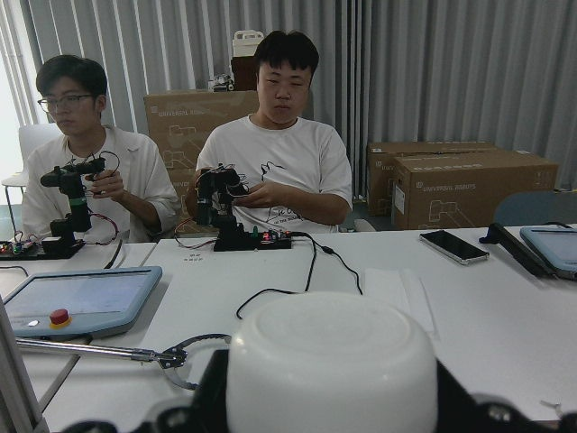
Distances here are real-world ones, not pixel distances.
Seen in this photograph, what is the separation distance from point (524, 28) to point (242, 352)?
3656mm

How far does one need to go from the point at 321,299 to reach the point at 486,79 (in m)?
3.54

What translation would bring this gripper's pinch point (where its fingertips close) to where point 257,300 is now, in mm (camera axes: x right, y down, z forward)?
(-78, 112, 683)

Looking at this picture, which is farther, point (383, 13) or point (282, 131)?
point (383, 13)

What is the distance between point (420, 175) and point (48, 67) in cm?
202.6

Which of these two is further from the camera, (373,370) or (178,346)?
(178,346)

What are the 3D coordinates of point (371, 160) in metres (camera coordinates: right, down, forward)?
(0.598, -0.414, 3.082)

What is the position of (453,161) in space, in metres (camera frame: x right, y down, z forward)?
(1.076, -0.365, 2.762)

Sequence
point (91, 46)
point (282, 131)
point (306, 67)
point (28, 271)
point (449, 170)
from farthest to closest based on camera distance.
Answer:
point (91, 46), point (449, 170), point (282, 131), point (306, 67), point (28, 271)

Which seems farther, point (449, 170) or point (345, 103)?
point (345, 103)

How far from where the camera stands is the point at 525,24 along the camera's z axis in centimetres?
301.5

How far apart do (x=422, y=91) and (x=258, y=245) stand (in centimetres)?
263.6

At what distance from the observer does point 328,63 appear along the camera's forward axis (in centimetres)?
311.6

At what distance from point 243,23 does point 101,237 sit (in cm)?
230.8

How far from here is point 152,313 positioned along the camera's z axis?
0.82 meters

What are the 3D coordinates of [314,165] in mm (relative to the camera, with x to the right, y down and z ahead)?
(82, -176, 1445)

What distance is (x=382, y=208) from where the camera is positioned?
123.80 inches

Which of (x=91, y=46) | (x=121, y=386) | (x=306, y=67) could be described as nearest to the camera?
(x=121, y=386)

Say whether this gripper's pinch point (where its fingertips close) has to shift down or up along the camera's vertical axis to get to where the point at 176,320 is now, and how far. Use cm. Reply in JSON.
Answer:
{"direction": "down", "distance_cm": 13.9}

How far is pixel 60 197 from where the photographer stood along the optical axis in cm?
137.1

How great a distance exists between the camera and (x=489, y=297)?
82.5 centimetres

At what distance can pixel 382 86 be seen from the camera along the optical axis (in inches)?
126.22

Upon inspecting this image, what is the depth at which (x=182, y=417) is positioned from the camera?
0.348 ft

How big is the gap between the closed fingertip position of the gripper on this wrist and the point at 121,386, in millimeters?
587

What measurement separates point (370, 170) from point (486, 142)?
3.106 feet

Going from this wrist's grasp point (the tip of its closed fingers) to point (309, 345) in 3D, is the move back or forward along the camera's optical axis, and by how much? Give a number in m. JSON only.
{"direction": "back", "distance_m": 0.050}

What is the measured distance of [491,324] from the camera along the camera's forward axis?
747 millimetres
